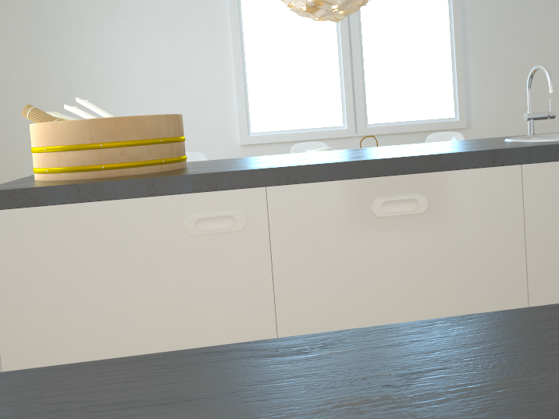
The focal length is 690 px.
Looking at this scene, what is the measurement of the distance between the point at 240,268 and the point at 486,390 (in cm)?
130

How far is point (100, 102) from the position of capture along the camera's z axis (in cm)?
529

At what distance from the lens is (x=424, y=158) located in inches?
61.1

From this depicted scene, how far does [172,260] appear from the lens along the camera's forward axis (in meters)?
1.50

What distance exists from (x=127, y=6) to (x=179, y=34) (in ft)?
1.45

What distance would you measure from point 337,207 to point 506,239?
41 cm

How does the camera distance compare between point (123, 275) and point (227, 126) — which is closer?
point (123, 275)

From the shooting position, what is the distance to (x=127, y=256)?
149 centimetres

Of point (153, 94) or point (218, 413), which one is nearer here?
point (218, 413)

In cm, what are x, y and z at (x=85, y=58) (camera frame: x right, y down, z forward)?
(-147, -115, 524)

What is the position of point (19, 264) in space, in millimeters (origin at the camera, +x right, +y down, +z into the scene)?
(-539, 112, 1462)

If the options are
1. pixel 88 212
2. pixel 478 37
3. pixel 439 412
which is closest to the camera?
pixel 439 412

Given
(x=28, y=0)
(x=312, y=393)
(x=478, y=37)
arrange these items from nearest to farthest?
(x=312, y=393) < (x=28, y=0) < (x=478, y=37)

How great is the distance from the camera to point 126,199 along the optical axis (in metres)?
1.47

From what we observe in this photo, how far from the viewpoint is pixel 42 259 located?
57.7 inches

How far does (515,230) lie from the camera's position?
1601 millimetres

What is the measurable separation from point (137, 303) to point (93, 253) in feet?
0.47

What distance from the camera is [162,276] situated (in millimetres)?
1504

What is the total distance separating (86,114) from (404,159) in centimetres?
92

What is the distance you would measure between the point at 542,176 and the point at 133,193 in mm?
933

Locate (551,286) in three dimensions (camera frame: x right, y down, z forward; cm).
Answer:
(64, 18, 163)

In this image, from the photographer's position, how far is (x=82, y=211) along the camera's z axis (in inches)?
57.7

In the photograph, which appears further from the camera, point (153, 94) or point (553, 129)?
point (553, 129)
